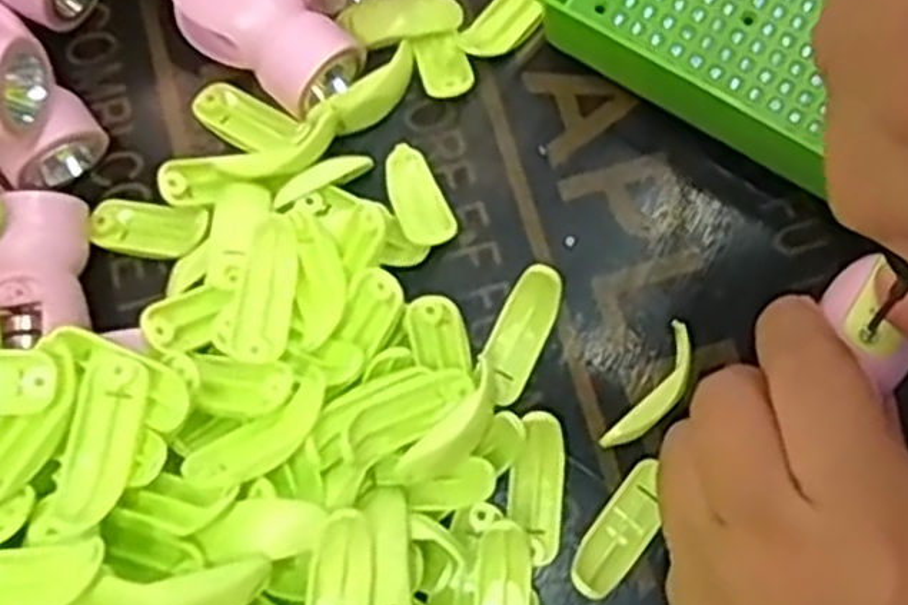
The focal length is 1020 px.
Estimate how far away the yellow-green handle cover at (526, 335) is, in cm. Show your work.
Opposite edges: (555, 271), (494, 402)
Actual size ~ 4.3 cm
Size in pixels = sqrt((555 - 494)**2 + (402 - 271)**2) = 145 px
Depth = focal length * actual size / size in pixels = 1020 * 4.3 / 145 = 30.2 cm
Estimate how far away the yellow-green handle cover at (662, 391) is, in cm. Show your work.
Opposite edges: (686, 325), (608, 449)
Actual size ~ 4.3 cm
Size in pixels = sqrt((686 - 608)**2 + (449 - 325)**2) = 146 px
Depth = focal length * actual size / size in pixels = 1020 * 4.3 / 146 = 30.0 cm
